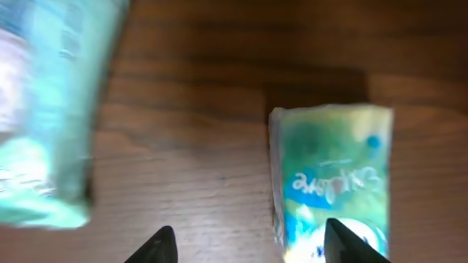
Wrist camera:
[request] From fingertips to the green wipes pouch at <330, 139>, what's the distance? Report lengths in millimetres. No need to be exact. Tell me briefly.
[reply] 60mm.
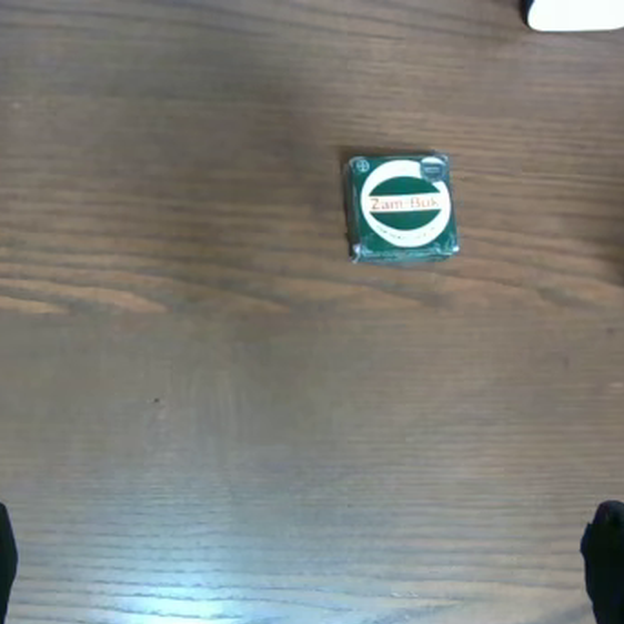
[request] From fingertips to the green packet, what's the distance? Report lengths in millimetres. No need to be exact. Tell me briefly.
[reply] 295mm.
